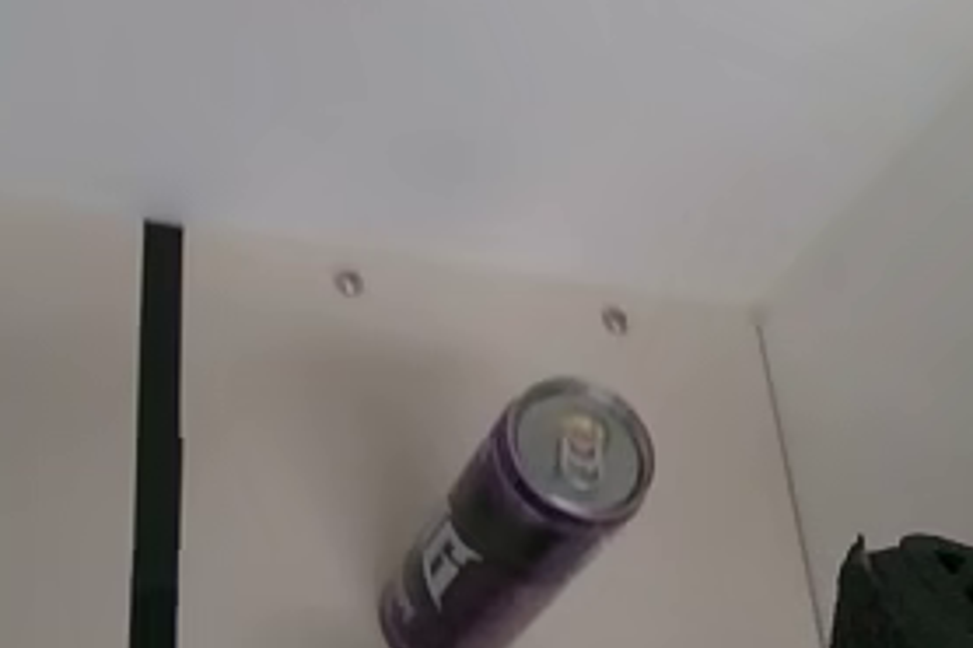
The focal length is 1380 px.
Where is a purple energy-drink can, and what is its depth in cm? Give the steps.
Location: (554, 478)
Opposite edges: (459, 479), (562, 579)
Apparent size = √((562 − 459)² + (579 − 479)²) = 144 px
Physical size ≈ 5.1 cm
Depth = focal length × physical size ÷ apparent size = 1380 × 5.1 ÷ 144 = 48.9 cm
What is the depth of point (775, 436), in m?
0.706
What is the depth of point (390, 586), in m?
0.574
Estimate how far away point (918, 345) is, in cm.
61.2
